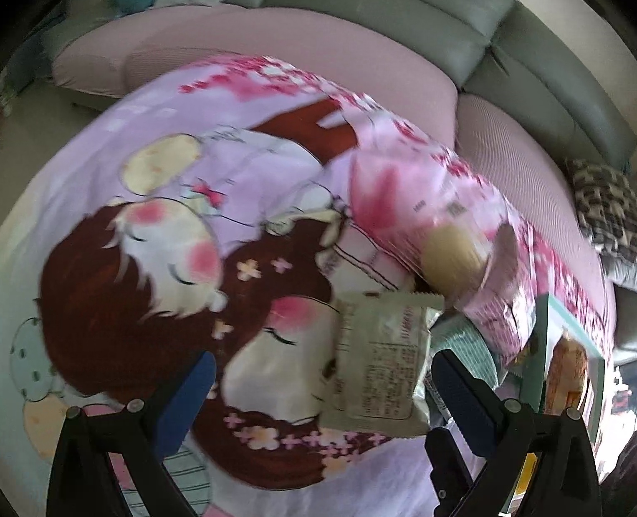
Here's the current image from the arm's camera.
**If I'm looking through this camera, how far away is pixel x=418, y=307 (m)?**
It's roughly 0.136 meters from the lens.

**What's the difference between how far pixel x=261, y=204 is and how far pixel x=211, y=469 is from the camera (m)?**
Just about 0.072 meters.

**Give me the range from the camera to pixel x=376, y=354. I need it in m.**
0.128 meters or so.

